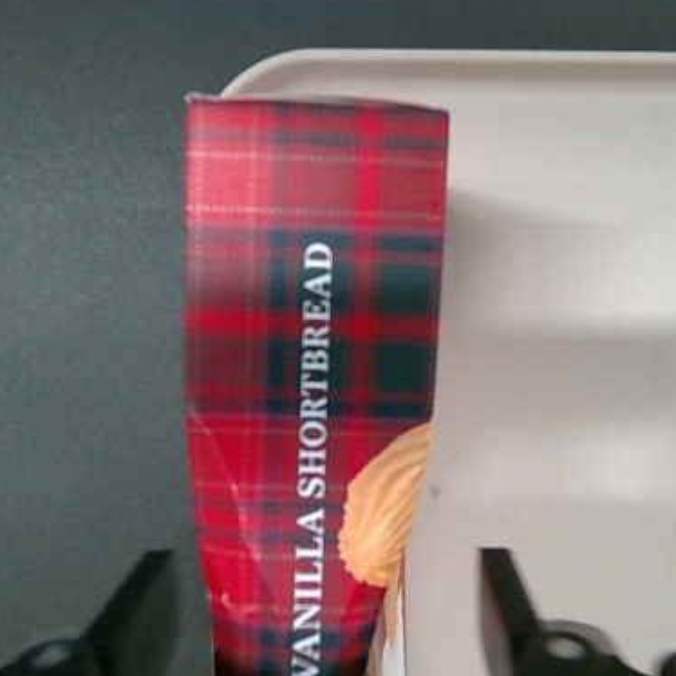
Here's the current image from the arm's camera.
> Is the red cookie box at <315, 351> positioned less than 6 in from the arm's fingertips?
Yes
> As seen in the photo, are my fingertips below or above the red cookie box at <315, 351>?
Below
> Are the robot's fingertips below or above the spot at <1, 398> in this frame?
Below
